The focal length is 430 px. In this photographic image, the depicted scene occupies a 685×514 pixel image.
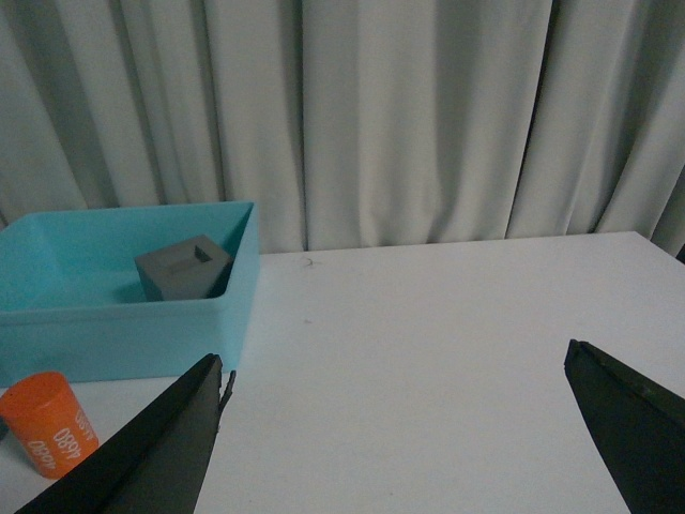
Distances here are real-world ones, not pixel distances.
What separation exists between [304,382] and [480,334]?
211 millimetres

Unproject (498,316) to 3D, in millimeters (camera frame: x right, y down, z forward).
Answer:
(190, 67, 522)

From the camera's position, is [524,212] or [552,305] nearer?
[552,305]

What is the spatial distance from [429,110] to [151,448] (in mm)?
584

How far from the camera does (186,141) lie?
1.826 feet

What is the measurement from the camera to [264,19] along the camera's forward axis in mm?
497

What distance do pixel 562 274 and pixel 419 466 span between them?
373mm

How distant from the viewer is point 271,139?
0.57 metres

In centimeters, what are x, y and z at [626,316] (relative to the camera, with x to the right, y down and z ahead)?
(34.6, 6.6, 51.5)

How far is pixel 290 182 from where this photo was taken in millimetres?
610

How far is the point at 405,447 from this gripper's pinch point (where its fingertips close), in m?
0.31

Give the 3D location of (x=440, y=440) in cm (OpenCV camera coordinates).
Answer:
(8.6, 15.9, 37.7)

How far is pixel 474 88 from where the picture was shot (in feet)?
1.82

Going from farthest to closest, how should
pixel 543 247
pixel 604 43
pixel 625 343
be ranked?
pixel 543 247 → pixel 604 43 → pixel 625 343

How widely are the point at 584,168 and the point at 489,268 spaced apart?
8.35 inches

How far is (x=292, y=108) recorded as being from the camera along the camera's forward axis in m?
0.56

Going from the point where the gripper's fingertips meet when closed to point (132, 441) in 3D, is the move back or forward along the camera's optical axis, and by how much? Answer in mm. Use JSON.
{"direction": "back", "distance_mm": 30}

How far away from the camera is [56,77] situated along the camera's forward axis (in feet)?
1.76

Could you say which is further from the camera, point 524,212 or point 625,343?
point 524,212

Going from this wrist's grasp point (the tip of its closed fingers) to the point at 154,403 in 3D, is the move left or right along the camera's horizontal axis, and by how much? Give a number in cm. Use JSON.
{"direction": "left", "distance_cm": 4.4}

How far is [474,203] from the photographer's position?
0.65m

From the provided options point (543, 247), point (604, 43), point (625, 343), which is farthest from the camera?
point (543, 247)

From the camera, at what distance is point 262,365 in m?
0.46

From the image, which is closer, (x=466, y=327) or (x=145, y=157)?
(x=466, y=327)

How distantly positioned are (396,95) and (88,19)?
0.37 meters

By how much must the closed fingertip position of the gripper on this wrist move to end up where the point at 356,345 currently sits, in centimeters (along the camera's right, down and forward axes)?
(0.8, 7.2, 38.5)

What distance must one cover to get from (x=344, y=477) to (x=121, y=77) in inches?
20.41
